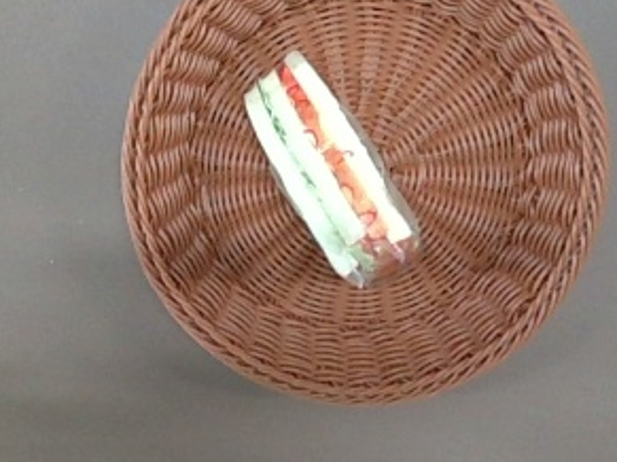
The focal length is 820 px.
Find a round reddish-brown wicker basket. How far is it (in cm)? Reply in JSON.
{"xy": [514, 268], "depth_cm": 53.9}
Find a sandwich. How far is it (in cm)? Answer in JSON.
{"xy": [331, 172], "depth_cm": 45.2}
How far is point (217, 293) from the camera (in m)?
0.55
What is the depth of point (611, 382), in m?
0.59
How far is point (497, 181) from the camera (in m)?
0.54
